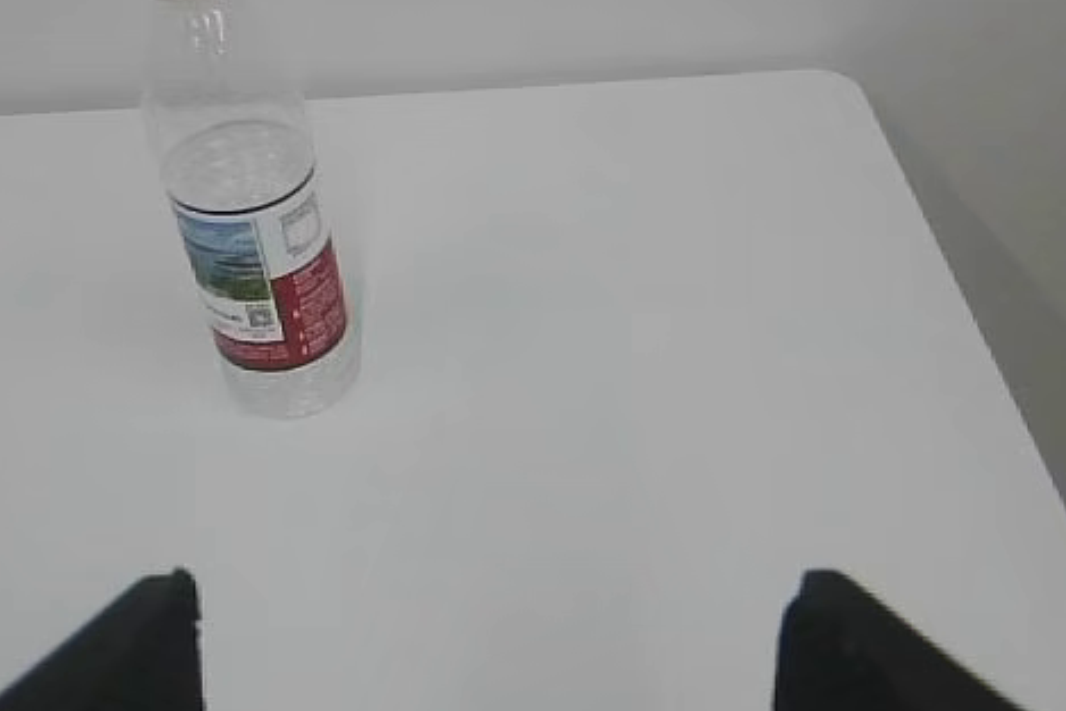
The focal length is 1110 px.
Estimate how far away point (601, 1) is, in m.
0.68
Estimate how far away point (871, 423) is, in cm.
49.2
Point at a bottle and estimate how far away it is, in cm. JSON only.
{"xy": [226, 116], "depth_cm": 42.1}
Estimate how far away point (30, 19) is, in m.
0.68
